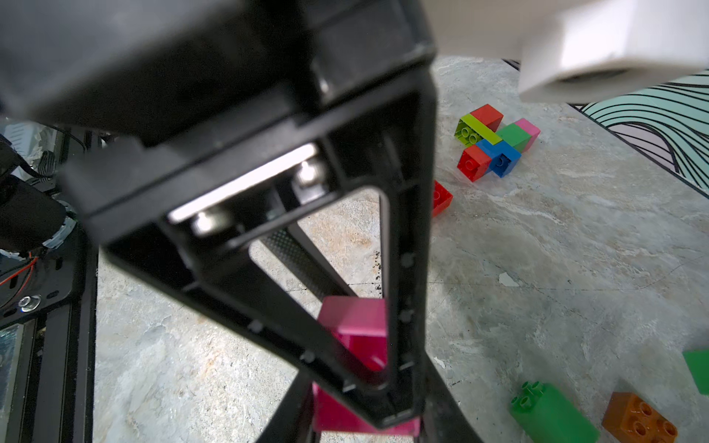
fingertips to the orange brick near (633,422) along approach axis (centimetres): 4.9
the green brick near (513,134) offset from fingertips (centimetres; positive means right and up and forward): [+21.2, +3.0, +30.4]
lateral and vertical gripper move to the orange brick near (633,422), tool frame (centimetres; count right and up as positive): [+21.7, -13.7]
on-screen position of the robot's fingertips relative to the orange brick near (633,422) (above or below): above
